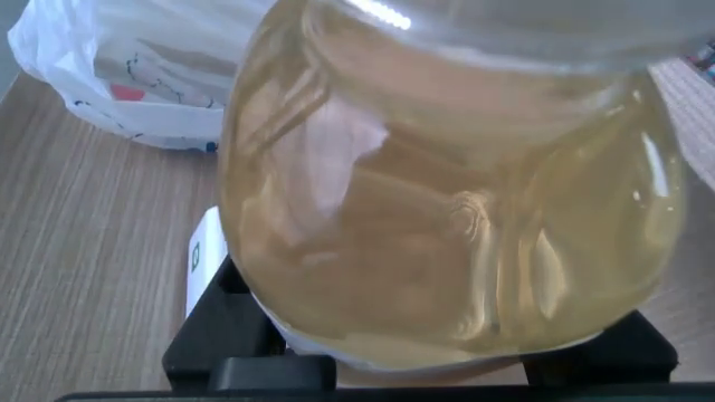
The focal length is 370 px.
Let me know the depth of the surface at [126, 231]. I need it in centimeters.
24.2 cm.
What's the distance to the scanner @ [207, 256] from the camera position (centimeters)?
21.2 cm.
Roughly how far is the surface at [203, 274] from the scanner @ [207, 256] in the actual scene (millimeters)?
11 mm.
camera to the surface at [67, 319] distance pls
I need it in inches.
7.8 in.
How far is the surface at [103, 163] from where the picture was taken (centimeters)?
26.1 cm.
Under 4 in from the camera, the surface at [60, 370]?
No.
